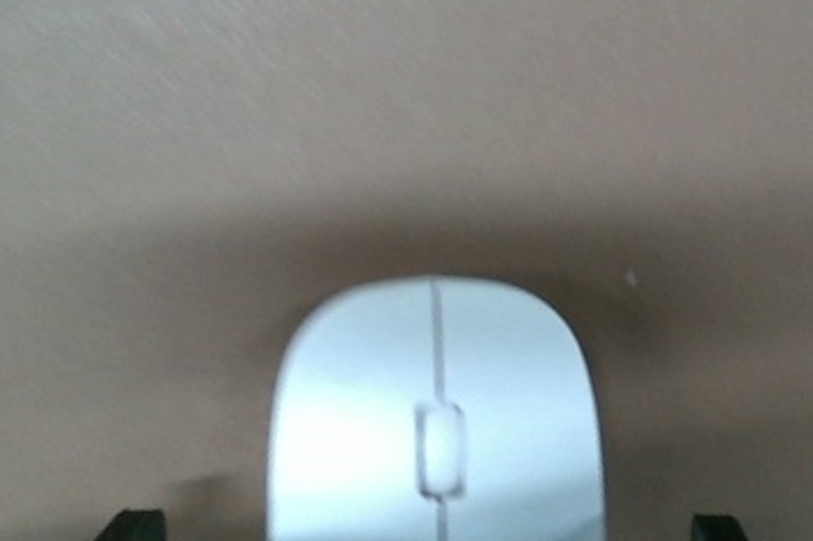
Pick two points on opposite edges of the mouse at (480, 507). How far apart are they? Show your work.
Real size ≈ 5.8 cm
Edges: (269, 507), (603, 507)
Size in the image = 603 - 269 = 334 px
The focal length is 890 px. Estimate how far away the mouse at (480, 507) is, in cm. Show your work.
Distance from the camera = focal length * real size / size in the image = 890 * 5.8 / 334 = 15.5 cm
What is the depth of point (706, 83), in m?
0.177
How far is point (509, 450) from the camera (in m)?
0.155
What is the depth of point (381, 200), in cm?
17.1
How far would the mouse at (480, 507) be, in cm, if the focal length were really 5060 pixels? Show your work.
Distance from the camera = focal length * real size / size in the image = 5060 * 5.8 / 334 = 87.9 cm
